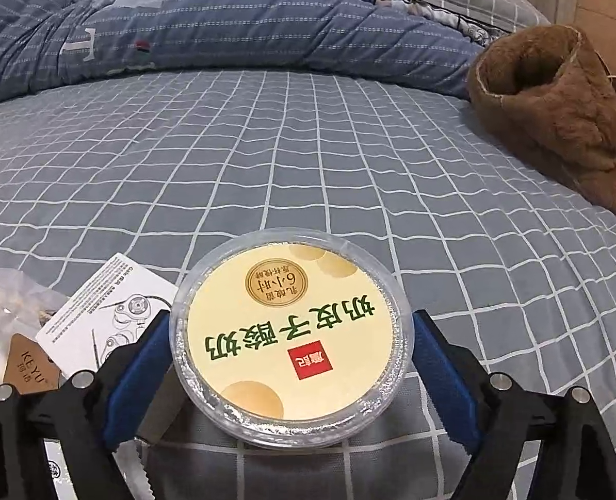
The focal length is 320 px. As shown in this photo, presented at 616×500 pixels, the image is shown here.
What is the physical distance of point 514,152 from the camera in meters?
0.41

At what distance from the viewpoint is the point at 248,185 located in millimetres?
280

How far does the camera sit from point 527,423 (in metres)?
0.06

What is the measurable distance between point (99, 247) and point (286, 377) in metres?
0.19

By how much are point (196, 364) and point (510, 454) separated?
0.295ft

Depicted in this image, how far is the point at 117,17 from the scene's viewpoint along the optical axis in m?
0.48

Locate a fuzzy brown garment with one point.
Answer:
(571, 122)

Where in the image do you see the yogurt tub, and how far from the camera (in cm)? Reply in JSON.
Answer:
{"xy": [290, 339], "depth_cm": 10.0}

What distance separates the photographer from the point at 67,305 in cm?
12.2

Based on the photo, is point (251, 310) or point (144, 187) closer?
point (251, 310)

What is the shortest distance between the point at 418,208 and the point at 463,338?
135mm

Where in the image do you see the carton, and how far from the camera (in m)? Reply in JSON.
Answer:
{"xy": [107, 318], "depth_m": 0.122}

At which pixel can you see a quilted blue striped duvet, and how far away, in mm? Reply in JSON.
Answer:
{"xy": [210, 19], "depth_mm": 503}

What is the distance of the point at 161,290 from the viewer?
0.14m

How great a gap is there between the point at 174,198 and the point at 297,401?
8.83 inches

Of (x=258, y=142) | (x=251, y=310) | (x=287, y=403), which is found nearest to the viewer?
(x=287, y=403)

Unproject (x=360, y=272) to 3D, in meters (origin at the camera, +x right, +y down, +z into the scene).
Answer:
(0.020, 0.009, 0.120)

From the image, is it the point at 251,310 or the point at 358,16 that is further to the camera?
the point at 358,16

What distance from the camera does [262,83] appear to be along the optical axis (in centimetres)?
53.9

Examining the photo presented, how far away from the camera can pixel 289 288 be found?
0.371 ft

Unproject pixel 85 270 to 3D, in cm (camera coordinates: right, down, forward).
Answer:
(-15.7, 1.7, 18.5)
